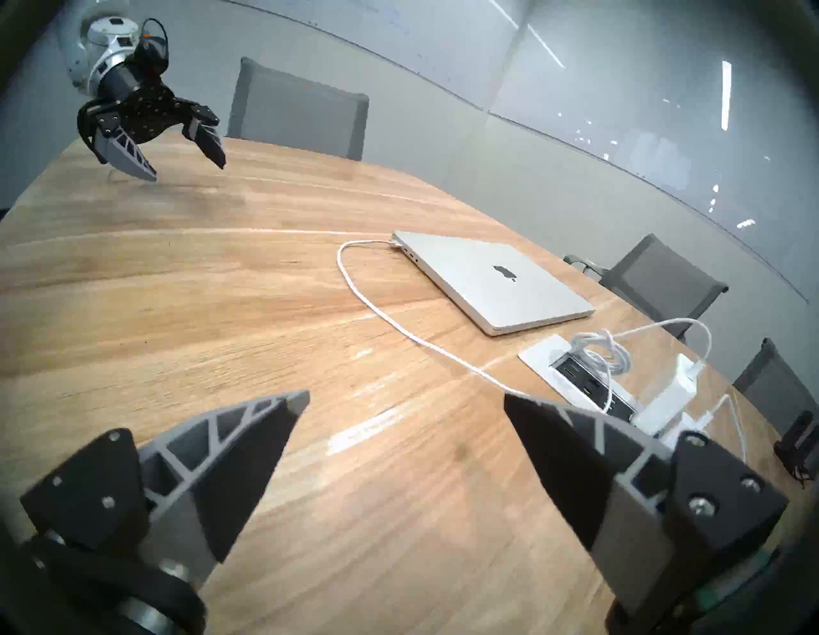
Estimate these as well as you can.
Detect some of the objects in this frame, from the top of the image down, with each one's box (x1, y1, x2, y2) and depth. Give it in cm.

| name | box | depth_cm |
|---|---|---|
| gray mesh chair | [227, 57, 369, 161] | 89.2 |
| silver laptop | [393, 231, 594, 335] | 42.0 |
| gray mesh chair | [563, 234, 728, 340] | 118.8 |
| white charging cable | [570, 318, 712, 413] | 31.7 |
| white power adapter | [631, 354, 704, 436] | 26.4 |
| table power socket | [554, 354, 634, 421] | 34.5 |
| white power adapter | [660, 412, 710, 451] | 26.5 |

